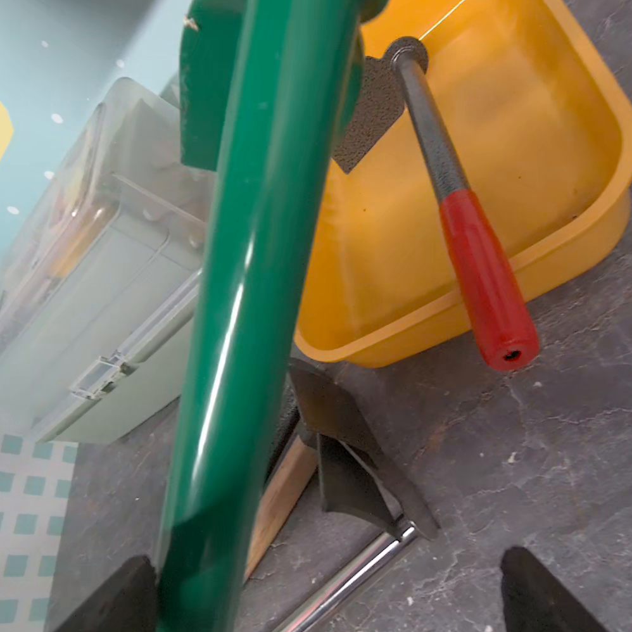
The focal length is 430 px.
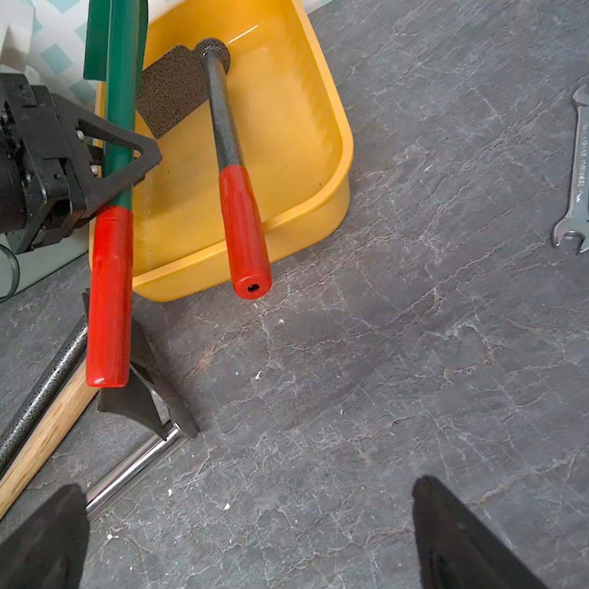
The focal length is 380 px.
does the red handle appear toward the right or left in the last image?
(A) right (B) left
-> B
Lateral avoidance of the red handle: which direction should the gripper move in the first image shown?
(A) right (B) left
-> B
